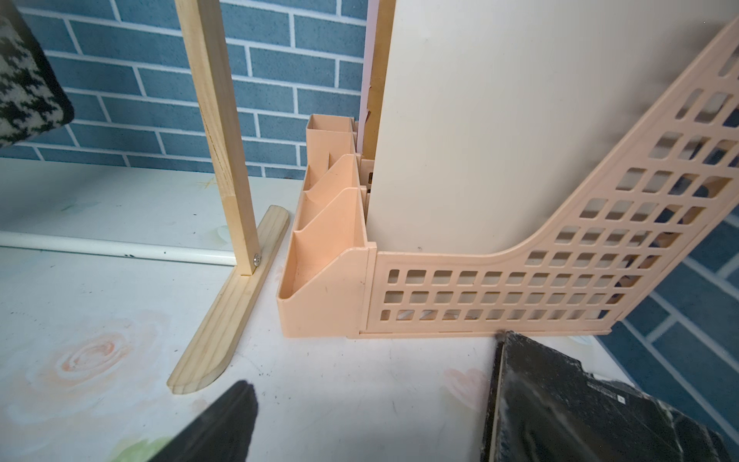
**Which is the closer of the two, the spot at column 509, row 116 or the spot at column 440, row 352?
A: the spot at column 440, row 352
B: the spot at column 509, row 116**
B

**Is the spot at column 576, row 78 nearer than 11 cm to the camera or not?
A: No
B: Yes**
A

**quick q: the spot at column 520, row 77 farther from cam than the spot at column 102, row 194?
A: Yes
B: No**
B

